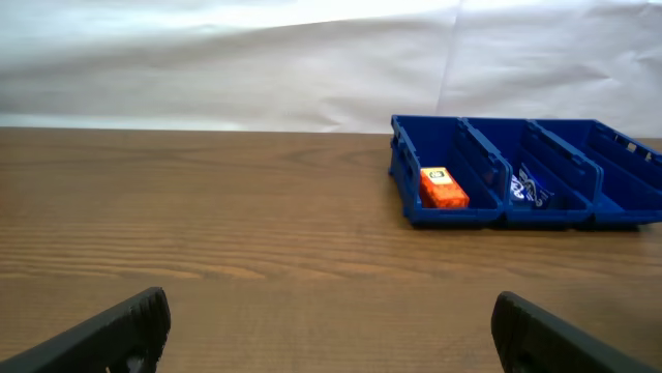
* **camera depth of the tray at (621, 155):** 41 cm
* **camera depth of the spot at (134, 333):** 8 cm
* **camera depth of the spot at (572, 315):** 29 cm
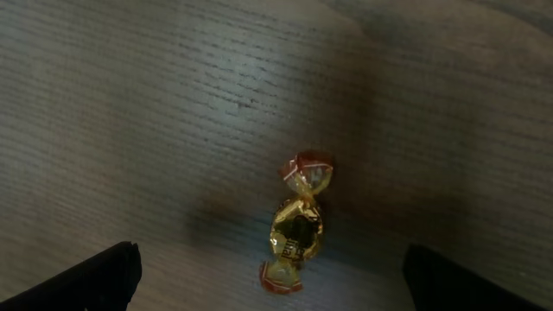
* **camera depth of the gold-wrapped candy at (297, 226):** 11 cm
* **camera depth of the spot at (38, 113):** 12 cm
* **camera depth of the spot at (249, 85):** 11 cm
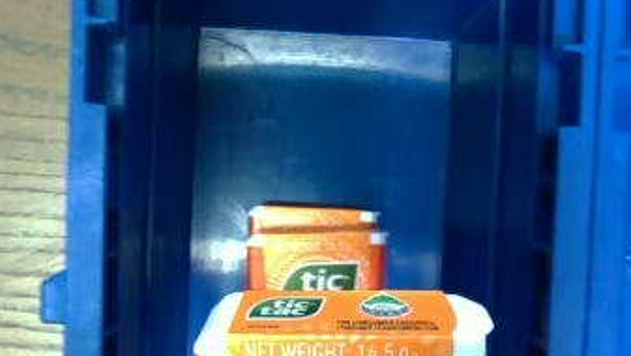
* **camera depth of the spot at (87, 285):** 11 cm
* **camera depth of the blue tray at (100, 163):** 11 cm
* **camera depth of the spot at (128, 295):** 12 cm
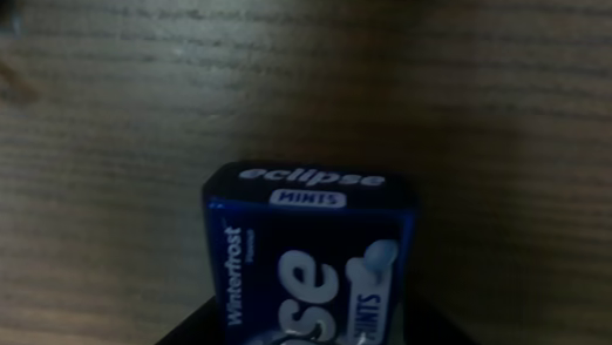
* **camera depth of the mint box at (308, 272):** 7 cm
* **camera depth of the spot at (124, 79):** 8 cm
* **camera depth of the spot at (327, 53):** 8 cm
